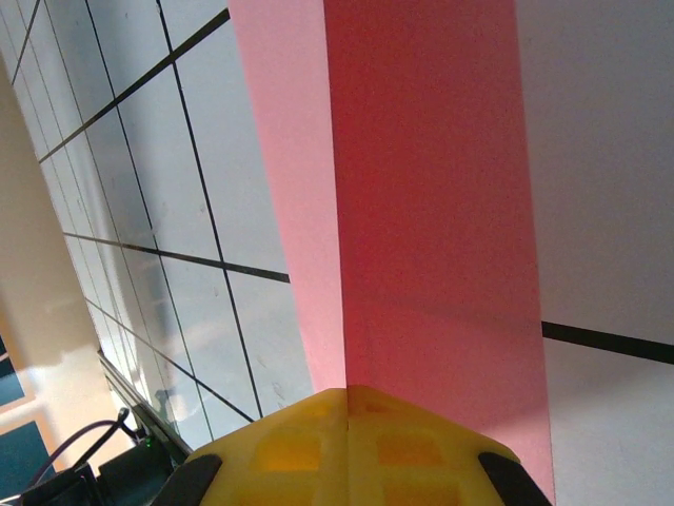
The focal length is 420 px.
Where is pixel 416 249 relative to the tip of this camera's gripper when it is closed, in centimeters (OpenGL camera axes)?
(2.0, 3.7, -2.0)

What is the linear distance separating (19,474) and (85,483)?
0.36 metres

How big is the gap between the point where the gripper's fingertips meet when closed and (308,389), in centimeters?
9.7

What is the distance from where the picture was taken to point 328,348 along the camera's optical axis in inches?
6.45

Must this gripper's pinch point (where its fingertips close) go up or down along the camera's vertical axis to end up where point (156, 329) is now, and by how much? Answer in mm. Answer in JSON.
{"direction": "down", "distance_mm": 27}

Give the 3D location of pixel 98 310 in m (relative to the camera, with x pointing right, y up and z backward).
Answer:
(-0.324, -0.072, -0.561)

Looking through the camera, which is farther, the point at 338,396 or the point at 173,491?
the point at 338,396

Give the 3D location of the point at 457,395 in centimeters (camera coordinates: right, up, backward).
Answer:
(3.4, -3.9, -11.8)

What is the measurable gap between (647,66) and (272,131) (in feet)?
0.36

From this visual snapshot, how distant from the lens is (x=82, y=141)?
0.35m

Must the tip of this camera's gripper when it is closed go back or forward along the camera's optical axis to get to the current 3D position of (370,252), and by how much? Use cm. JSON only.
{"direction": "forward", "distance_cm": 3.4}

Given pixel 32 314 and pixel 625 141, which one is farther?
pixel 32 314

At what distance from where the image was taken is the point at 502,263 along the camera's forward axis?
0.10 metres

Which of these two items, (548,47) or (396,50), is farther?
(396,50)

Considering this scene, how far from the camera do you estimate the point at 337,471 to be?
0.194 ft

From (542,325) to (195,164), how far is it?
171mm

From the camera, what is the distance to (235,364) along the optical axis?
243 millimetres

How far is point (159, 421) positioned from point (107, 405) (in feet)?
1.02

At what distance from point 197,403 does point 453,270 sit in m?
0.29

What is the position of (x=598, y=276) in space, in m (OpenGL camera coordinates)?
(0.052, -0.004, -0.082)

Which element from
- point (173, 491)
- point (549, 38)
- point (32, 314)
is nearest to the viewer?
point (173, 491)

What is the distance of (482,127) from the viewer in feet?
0.29

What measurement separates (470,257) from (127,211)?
11.35 inches

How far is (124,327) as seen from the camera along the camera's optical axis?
0.46m

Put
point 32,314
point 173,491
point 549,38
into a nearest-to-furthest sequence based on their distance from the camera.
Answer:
point 173,491, point 549,38, point 32,314

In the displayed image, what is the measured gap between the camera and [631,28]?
0.221 ft

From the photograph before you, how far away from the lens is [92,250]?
46.7cm
